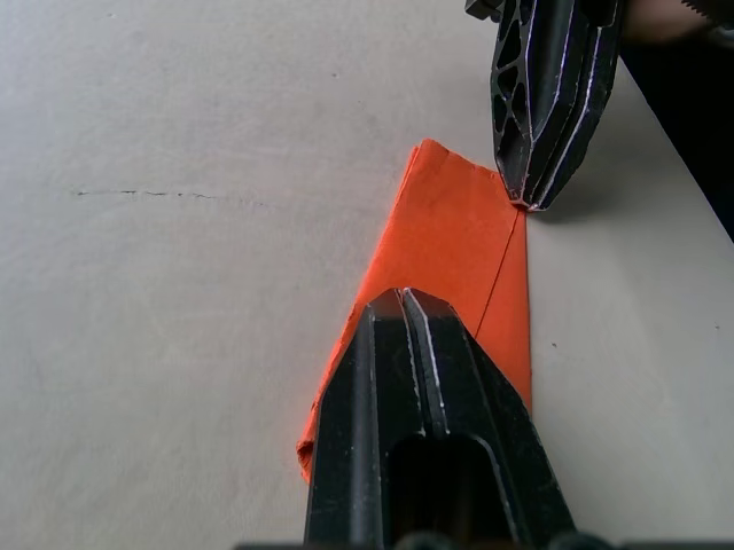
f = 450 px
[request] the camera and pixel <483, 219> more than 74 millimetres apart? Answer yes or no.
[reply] yes
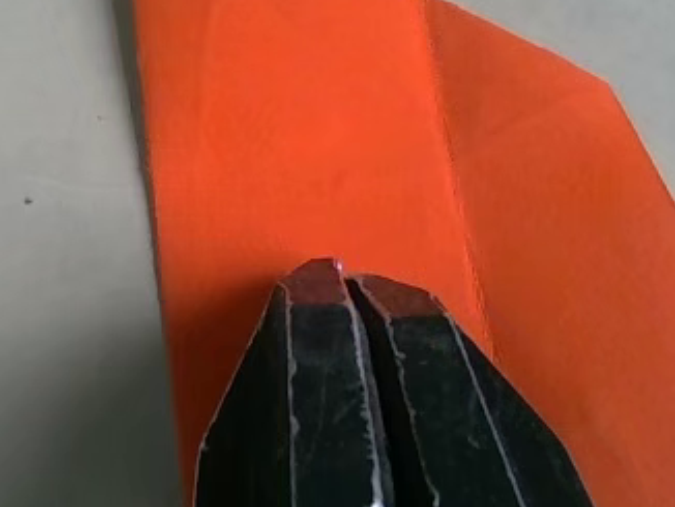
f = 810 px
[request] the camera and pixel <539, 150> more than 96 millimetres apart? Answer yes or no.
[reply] yes
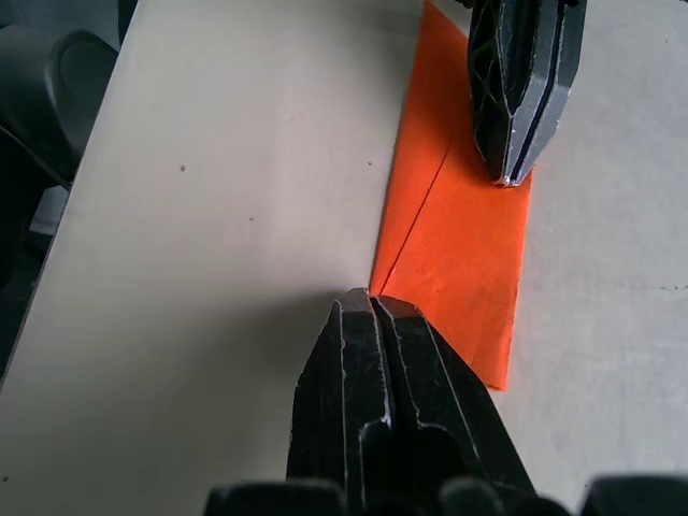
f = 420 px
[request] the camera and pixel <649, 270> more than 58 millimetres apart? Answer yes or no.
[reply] yes
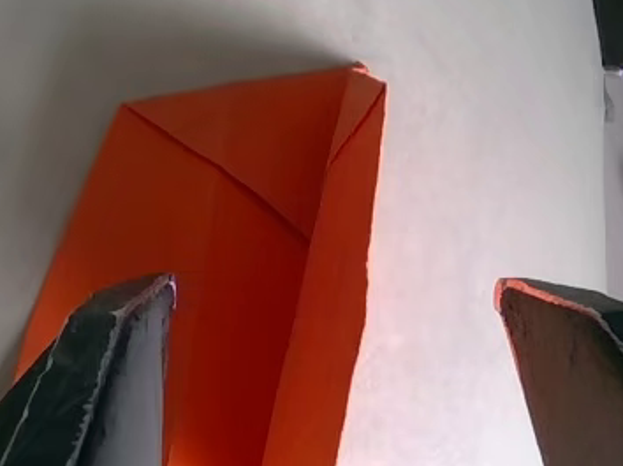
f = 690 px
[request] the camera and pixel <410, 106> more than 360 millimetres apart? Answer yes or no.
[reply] no
